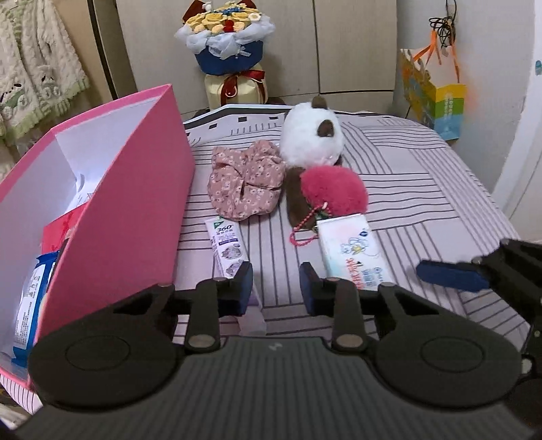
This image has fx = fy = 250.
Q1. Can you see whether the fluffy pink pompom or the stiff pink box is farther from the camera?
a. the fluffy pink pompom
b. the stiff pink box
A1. a

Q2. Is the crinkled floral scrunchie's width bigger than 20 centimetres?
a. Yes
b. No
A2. b

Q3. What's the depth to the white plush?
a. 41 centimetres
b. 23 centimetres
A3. b

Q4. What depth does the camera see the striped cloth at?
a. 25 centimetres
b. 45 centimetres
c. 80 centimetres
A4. a

